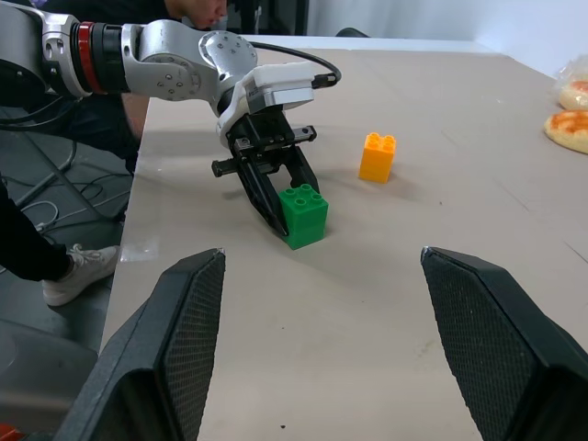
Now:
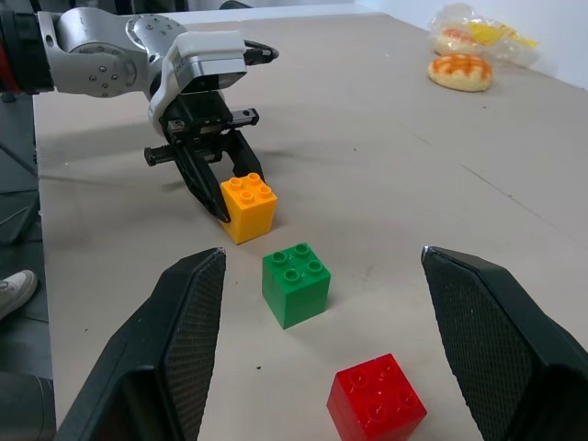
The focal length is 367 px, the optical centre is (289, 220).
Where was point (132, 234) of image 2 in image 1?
[198, 245]
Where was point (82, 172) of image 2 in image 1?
[171, 176]
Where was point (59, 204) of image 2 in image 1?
[144, 202]
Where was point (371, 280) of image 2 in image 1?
[425, 350]
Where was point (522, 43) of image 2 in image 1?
out of view
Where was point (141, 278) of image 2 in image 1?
hidden
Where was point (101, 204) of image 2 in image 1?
[179, 209]
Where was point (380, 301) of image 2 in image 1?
[430, 377]
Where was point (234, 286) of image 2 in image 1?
[279, 320]
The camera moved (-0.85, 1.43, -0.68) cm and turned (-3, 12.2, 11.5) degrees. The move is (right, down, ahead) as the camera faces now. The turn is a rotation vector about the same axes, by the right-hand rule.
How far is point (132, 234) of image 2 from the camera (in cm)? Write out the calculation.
Same point in image 1: (198, 245)
Lens distortion: small
Without the rotation = (198, 245) rotated by (3, -12.2, -11.5) degrees = (116, 254)
Disparity in y = 254 - 234 = 20 px
Pixels from centre = 254 - 220 = 34 px
Depth = (focal length * move down - pixels from centre * move ahead) / disparity = (367 * 1.43 - 34 * (-0.68)) / 20 = (524.81 - (-23.12)) / 20 = 547.93 / 20 = 27.4 cm
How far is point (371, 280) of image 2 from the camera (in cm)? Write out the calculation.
Same point in image 1: (425, 350)
Lens distortion: small
Without the rotation = (425, 350) rotated by (3, -12.2, -11.5) degrees = (360, 302)
Disparity in y = 302 - 280 = 22 px
Pixels from centre = 302 - 220 = 82 px
Depth = (focal length * move down - pixels from centre * move ahead) / disparity = (367 * 1.43 - 82 * (-0.68)) / 22 = (524.81 - (-55.76)) / 22 = 580.57 / 22 = 26.4 cm
